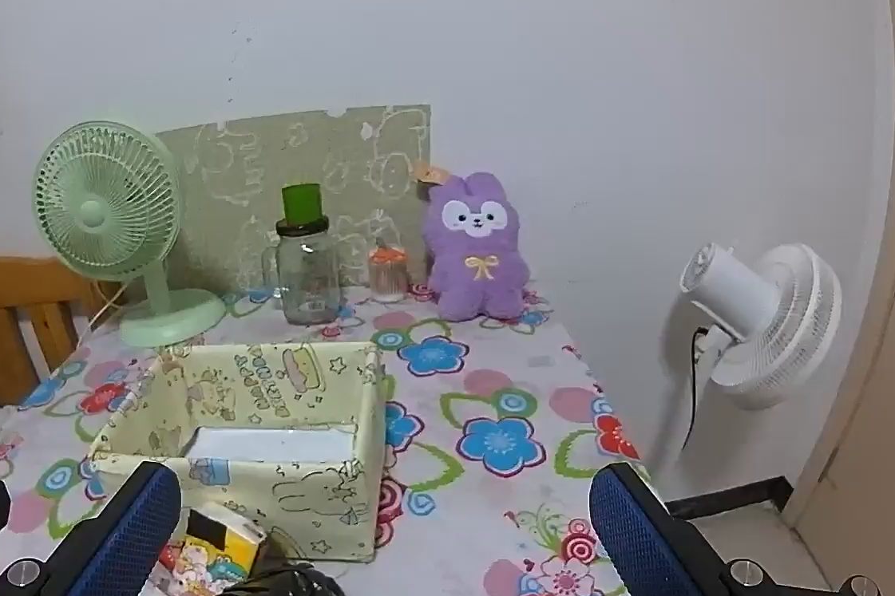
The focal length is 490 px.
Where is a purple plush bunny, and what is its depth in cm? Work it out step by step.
Position in the image: (470, 220)
Opposite edges: (432, 253), (517, 243)
Span in the image = √((517 - 432)² + (253 - 243)²) = 86 px
Real span ≈ 11.9 cm
Distance from the camera = focal length · real span / span in the image = 490 · 11.9 / 86 = 67.8 cm
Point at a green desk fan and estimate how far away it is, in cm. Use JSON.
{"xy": [107, 199], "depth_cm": 50.8}
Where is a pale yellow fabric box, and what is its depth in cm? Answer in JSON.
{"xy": [319, 509], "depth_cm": 29.1}
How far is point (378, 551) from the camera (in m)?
0.332
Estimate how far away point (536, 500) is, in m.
0.362
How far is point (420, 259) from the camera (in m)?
0.781
